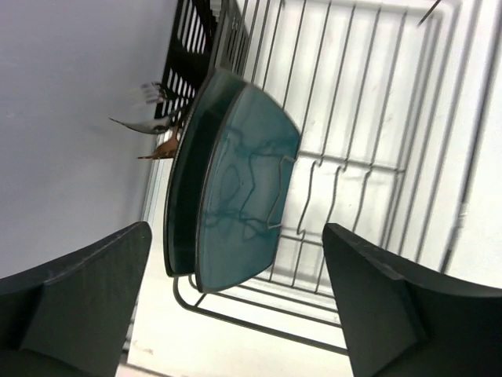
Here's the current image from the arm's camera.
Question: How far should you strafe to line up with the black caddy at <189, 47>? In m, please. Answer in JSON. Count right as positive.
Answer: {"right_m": -0.055}

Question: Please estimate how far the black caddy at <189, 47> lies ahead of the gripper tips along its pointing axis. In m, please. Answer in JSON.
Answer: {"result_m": 0.227}

